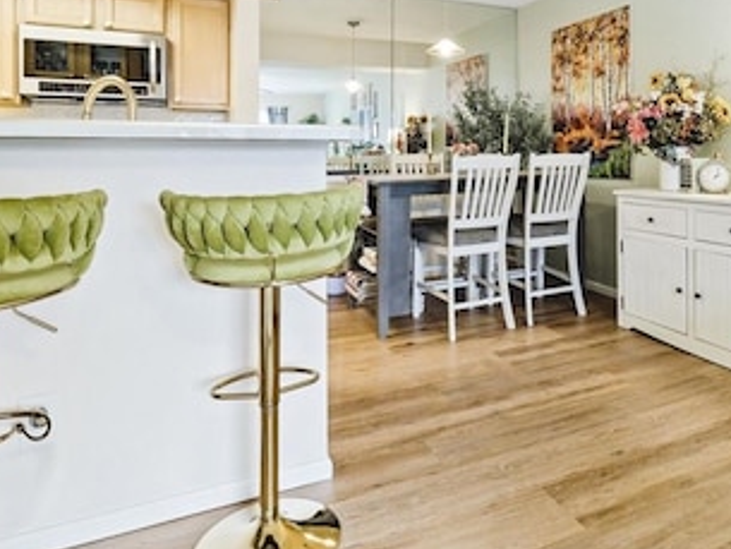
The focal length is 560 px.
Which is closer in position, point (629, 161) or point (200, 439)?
point (200, 439)

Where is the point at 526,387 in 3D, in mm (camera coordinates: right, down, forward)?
(757, 498, 2554)

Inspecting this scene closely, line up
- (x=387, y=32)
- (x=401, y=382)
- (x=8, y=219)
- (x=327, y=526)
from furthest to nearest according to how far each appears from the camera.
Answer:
(x=387, y=32) > (x=401, y=382) > (x=327, y=526) > (x=8, y=219)

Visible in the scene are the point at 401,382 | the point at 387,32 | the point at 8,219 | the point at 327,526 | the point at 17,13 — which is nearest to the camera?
the point at 8,219

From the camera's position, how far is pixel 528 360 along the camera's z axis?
9.39 feet

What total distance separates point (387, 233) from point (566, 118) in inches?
83.2

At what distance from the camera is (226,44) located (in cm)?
369

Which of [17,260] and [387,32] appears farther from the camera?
[387,32]

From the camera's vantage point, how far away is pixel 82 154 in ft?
5.39

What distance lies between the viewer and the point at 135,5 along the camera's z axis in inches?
139

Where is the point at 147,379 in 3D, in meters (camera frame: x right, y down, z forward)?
(-0.58, 0.27, 1.80)

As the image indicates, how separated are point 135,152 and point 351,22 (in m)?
4.38

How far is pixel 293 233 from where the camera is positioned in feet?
4.63

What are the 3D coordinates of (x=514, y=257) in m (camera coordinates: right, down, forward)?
(1.21, -0.15, 4.30)

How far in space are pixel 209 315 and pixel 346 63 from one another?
4.65 m

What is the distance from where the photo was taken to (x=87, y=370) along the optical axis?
1.74 metres

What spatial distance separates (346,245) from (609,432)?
131 centimetres

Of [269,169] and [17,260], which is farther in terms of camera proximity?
[269,169]

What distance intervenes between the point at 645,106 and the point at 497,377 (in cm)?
172

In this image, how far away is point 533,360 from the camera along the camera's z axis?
286 cm

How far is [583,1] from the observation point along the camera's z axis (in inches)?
158

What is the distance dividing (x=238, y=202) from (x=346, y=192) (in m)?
0.26

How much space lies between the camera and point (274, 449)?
1638mm
